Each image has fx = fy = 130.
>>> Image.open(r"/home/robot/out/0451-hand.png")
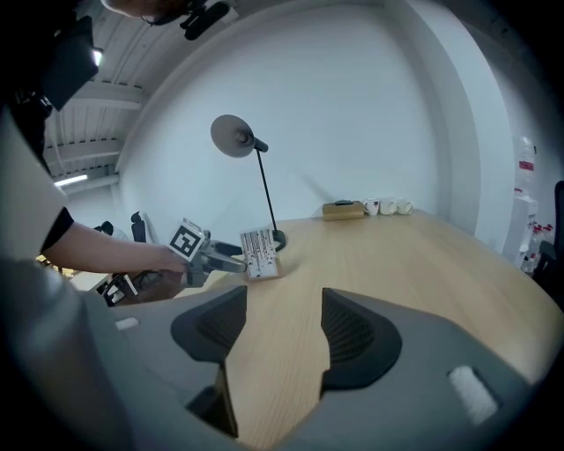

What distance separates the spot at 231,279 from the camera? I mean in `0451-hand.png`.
14.5in

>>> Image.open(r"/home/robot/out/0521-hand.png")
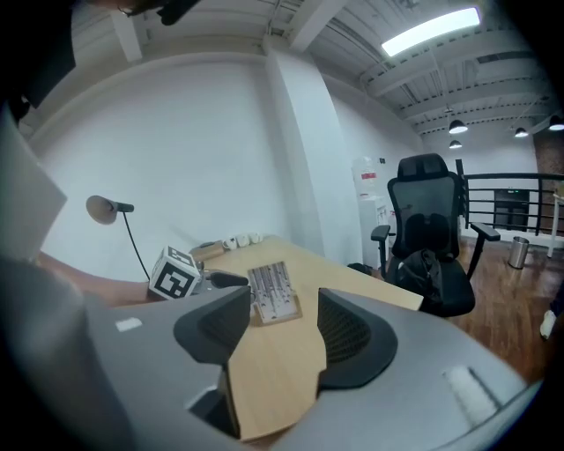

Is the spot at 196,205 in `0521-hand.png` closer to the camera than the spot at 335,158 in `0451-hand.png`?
Nope

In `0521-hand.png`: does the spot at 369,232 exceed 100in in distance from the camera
Nope

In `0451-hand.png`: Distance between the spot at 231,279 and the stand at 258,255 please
4.9in

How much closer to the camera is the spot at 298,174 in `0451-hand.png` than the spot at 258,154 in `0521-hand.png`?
7.0in

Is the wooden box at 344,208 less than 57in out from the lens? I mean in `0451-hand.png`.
Yep

